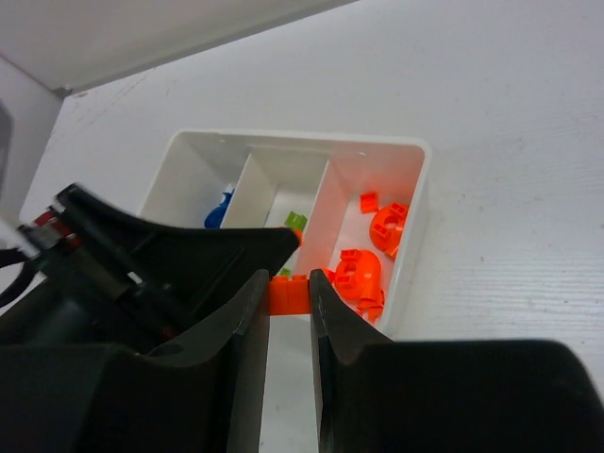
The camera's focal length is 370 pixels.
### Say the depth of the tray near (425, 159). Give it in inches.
It's about 9.9 in away.

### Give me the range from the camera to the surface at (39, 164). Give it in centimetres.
That's 73.7 cm.

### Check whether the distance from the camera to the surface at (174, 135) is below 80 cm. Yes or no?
yes

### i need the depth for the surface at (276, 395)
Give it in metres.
Close to 0.335 m.

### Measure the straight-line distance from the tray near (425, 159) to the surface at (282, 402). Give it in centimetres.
About 23.9 cm.

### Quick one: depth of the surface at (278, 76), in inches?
I'd estimate 19.0 in.

